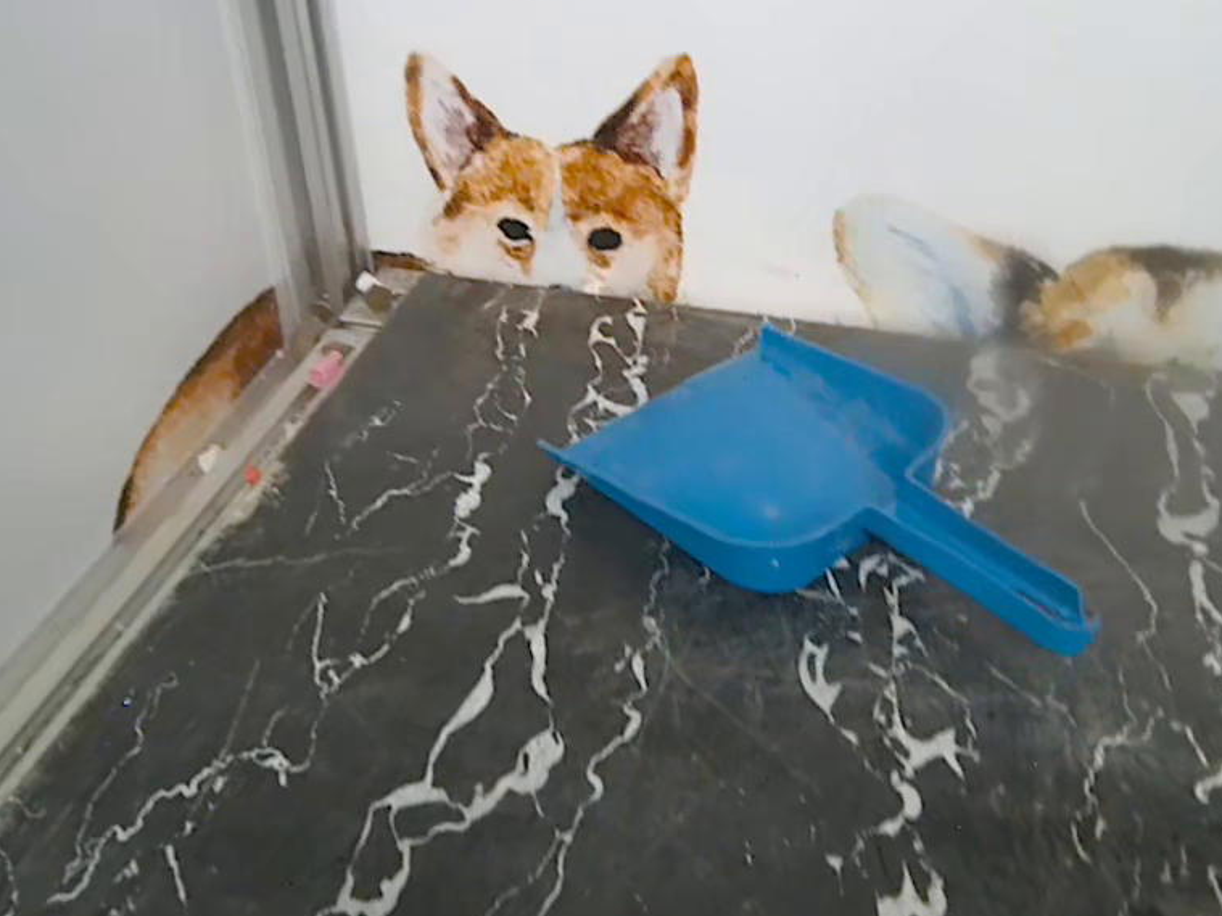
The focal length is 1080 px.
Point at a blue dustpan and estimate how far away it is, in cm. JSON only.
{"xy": [767, 464], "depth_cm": 39.1}
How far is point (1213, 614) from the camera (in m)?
0.346
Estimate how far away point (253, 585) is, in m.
0.365
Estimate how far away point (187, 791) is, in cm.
30.0
